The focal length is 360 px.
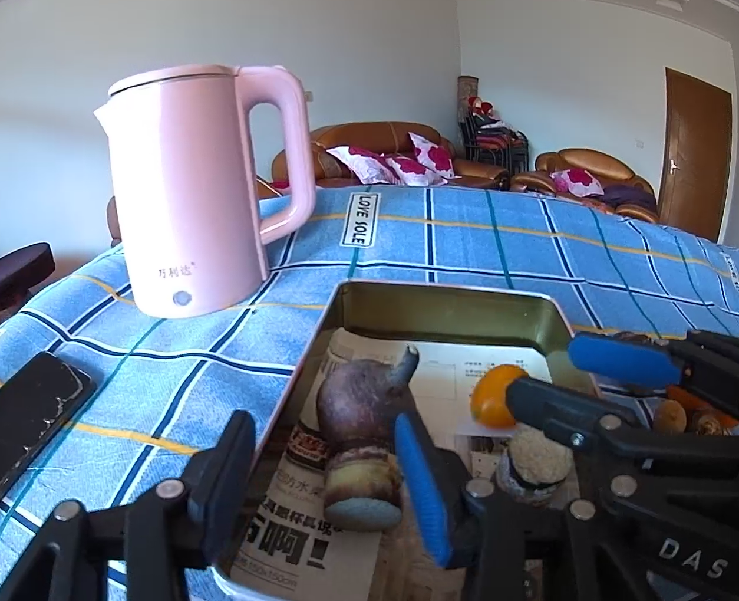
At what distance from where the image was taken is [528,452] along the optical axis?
5.35 inches

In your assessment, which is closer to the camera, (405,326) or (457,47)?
(405,326)

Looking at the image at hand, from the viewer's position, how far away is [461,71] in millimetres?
3885

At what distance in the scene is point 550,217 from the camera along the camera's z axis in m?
0.409

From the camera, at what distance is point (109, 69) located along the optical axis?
132.7 centimetres

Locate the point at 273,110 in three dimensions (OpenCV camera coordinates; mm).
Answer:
(-644, -1384, 2277)

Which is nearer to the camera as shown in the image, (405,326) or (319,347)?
(319,347)

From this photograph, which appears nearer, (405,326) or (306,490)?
(306,490)

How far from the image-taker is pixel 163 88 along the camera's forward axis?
0.209m

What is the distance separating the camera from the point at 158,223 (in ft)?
0.835

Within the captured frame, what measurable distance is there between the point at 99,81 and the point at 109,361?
211.8 cm

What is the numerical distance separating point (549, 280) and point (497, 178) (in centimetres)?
324.6

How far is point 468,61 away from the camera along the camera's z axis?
375.5 centimetres

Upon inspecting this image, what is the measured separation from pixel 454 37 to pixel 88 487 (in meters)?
5.019

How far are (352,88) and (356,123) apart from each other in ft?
1.325

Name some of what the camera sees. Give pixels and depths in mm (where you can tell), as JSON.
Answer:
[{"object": "stem", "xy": [356, 406], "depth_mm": 148}, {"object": "phone", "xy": [10, 438]}, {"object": "pink kettle", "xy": [200, 190], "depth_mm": 260}]

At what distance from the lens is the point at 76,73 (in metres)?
1.177

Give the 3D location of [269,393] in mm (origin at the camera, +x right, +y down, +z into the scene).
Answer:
(-60, 56, 207)
